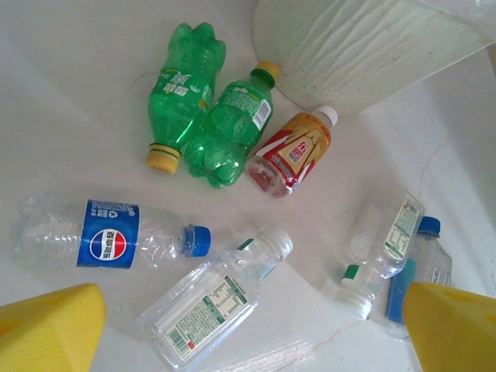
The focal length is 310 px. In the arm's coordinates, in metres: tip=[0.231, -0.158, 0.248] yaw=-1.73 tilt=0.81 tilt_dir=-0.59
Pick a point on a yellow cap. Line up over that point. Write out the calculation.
Yellow cap: at (163, 158)
Going straight down, the gripper lands at: (160, 279)
Gap right in the image ≈ -0.009 m
Gap up in the image ≈ 0.112 m
Image right, in the arm's axes = (cos(yaw), sin(yaw)) = (cos(-1.73), sin(-1.73)) = (-0.159, -0.987)
Image up, in the arm's axes = (-sin(yaw), cos(yaw)) = (0.987, -0.159)
Move = gap right · image right + gap up · image up = -0.009 · (-0.159, -0.987) + 0.112 · (0.987, -0.159) = (0.112, -0.009) m
Goal = tip + move = (0.231, -0.158) + (0.112, -0.009) = (0.343, -0.167) m
Length of the move = √(0.112² + (-0.009)²) = 0.112 m
Lined up already (within 0.02 m)? 0.112 ≥ 0.02, so no
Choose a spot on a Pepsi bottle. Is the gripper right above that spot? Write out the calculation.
Pepsi bottle: at (63, 232)
Going straight down, the gripper lands at: (160, 279)
Gap right in the image ≈ -0.080 m
Gap up in the image ≈ 0.038 m
Image right, in the arm's axes = (cos(yaw), sin(yaw)) = (cos(-1.73), sin(-1.73)) = (-0.159, -0.987)
Image up, in the arm's axes = (-sin(yaw), cos(yaw)) = (0.987, -0.159)
Move = gap right · image right + gap up · image up = -0.080 · (-0.159, -0.987) + 0.038 · (0.987, -0.159) = (0.050, 0.073) m
Goal = tip + move = (0.231, -0.158) + (0.050, 0.073) = (0.281, -0.085) m
Length of the move = √(0.050² + 0.073²) = 0.088 m
Lined up (within 0.02 m)? 0.088 ≥ 0.02, so no
